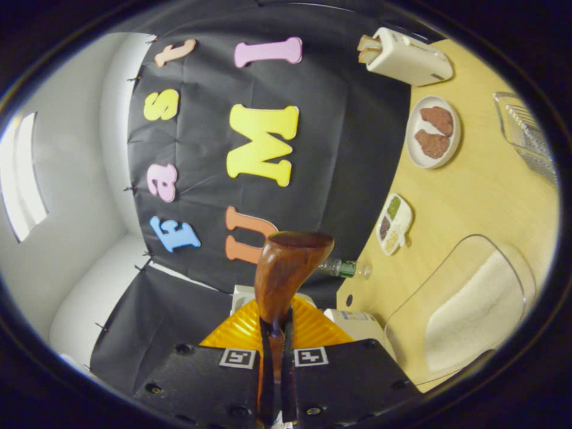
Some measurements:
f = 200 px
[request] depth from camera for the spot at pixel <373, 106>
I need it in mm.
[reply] 523mm.
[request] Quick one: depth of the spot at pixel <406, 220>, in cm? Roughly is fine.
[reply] 44cm.
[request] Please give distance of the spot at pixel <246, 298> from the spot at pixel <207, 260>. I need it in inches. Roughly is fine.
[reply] 27in.
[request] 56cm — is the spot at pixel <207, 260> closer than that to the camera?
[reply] Nope.
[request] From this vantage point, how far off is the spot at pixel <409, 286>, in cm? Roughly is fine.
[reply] 35cm.
